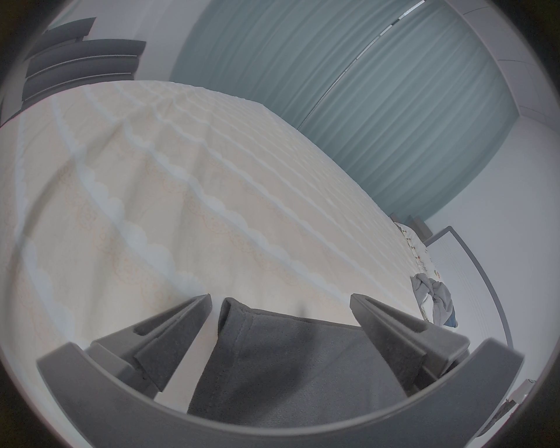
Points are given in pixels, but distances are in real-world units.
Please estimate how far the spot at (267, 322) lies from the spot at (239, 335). 0.9 in
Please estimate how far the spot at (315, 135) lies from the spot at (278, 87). 21.2 in
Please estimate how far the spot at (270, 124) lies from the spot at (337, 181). 14.4 in
